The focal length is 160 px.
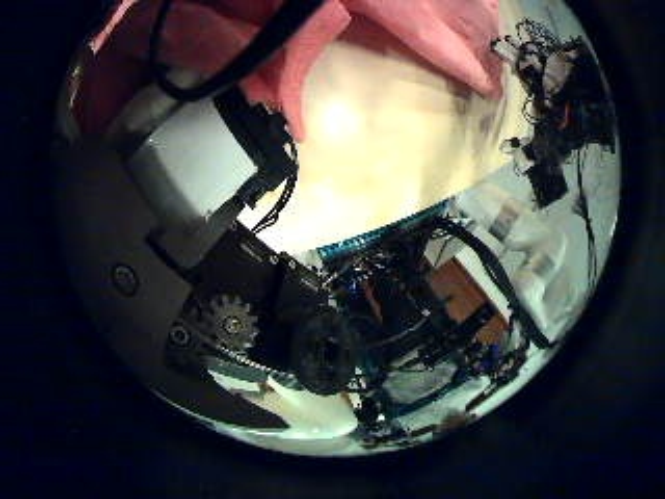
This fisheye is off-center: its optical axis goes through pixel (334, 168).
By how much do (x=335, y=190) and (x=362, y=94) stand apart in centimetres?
9.9

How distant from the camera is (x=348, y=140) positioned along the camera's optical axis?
0.14m

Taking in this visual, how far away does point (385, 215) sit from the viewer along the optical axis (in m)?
0.21

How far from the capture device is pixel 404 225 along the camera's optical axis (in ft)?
1.03

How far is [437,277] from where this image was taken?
1086 millimetres

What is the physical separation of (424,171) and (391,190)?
0.181ft

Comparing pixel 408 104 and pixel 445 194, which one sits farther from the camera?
pixel 445 194

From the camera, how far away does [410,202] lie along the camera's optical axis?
0.701ft

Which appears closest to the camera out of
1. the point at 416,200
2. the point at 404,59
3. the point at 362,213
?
the point at 404,59

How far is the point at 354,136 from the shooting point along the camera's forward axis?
14.5 centimetres

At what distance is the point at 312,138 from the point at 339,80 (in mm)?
55

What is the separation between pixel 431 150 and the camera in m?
0.18

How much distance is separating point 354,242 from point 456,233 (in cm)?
21.8

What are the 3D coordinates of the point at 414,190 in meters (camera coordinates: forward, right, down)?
(0.204, 0.111, 0.030)

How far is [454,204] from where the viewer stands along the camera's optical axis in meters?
0.32

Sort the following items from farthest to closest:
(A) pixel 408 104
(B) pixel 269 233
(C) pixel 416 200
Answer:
1. (C) pixel 416 200
2. (B) pixel 269 233
3. (A) pixel 408 104

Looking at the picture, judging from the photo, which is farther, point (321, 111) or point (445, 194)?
point (445, 194)

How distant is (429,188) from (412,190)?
0.116 ft

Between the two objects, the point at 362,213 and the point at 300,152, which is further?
the point at 362,213

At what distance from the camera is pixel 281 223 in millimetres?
167

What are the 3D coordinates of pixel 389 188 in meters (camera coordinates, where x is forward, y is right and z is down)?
(0.188, 0.068, 0.024)

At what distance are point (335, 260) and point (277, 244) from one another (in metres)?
0.18

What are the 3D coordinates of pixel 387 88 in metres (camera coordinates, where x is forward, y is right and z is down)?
(0.132, 0.049, -0.074)
